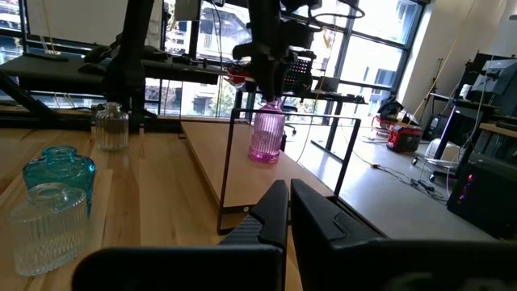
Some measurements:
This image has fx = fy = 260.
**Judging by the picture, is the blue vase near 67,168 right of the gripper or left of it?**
Left

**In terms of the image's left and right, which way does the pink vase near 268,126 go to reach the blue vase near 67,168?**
Left

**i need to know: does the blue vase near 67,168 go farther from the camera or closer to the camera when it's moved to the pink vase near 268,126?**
Farther

